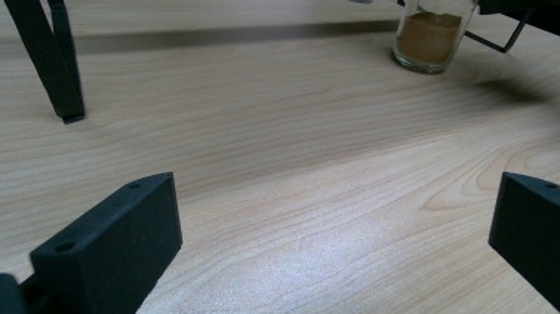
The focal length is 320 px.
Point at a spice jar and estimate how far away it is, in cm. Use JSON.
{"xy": [440, 5], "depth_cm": 22.0}
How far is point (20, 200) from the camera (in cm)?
11.3
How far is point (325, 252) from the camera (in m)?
0.113
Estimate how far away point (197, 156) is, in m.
0.143
